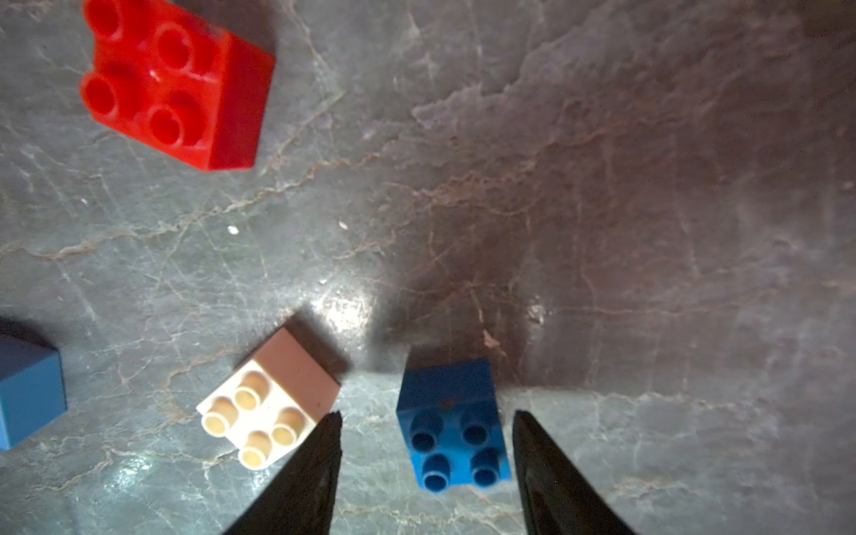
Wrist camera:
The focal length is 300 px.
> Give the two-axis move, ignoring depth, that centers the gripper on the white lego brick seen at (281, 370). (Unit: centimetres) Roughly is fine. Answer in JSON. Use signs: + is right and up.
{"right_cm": -5, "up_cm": 1}
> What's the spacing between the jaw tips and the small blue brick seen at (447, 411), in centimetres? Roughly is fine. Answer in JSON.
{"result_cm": 1}
